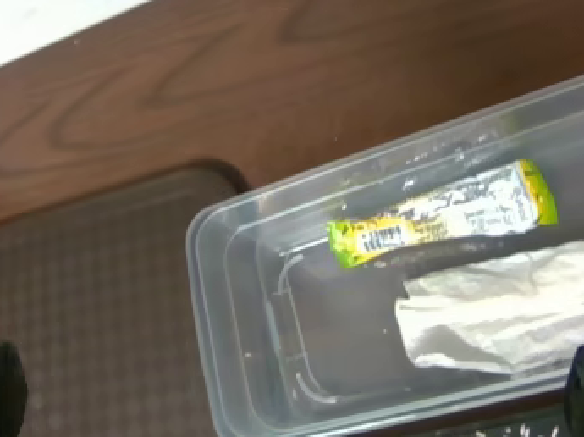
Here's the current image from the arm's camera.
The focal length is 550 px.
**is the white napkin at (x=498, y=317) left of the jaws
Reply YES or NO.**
NO

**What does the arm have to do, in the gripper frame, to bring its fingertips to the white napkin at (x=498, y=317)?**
right by 12.2 cm, down by 12.9 cm, forward by 18.9 cm

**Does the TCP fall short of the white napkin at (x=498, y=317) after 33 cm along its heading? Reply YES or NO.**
NO

